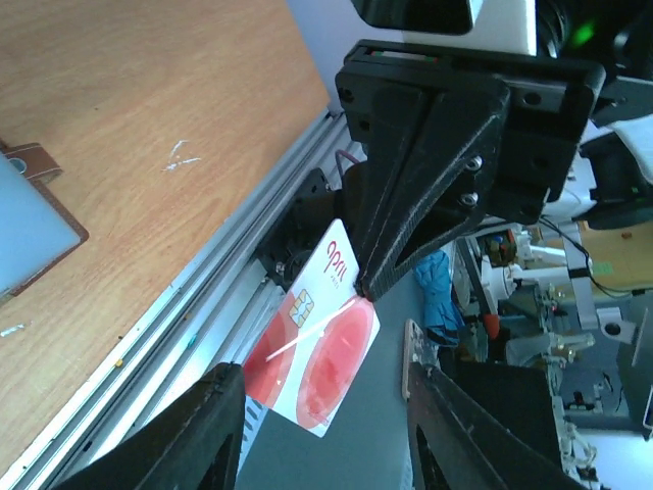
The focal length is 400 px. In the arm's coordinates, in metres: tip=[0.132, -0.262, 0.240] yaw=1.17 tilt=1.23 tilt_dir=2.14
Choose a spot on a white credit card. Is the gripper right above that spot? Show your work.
White credit card: at (300, 370)
Spot straight below the gripper: (246, 387)
Error right in the picture ≈ 0.024 m
Error up in the picture ≈ 0.007 m
Picture right, in the arm's axes = (cos(yaw), sin(yaw)) = (cos(1.17), sin(1.17)) = (0.390, 0.921)
Picture up, in the arm's axes = (-sin(yaw), cos(yaw)) = (-0.921, 0.390)
Move = error right × picture right + error up × picture up = 0.024 × (0.390, 0.921) + 0.007 × (-0.921, 0.390) = (0.003, 0.025) m
New position = tip + move = (0.132, -0.262) + (0.003, 0.025) = (0.135, -0.237) m
Length of the move = √(0.003² + 0.025²) = 0.025 m
Lined up (within 0.02 m)? 0.025 ≥ 0.02, so no
